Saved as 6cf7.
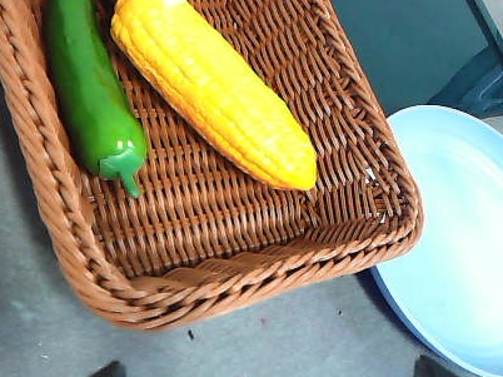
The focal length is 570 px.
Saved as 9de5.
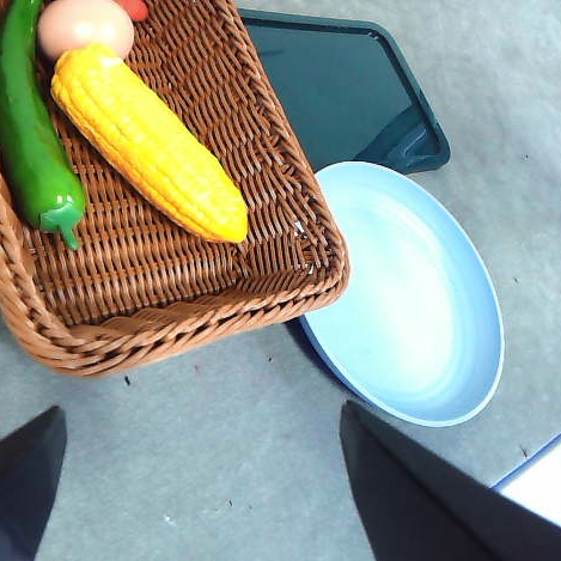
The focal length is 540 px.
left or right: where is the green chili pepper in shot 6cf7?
left

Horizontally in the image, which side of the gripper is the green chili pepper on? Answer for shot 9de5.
left

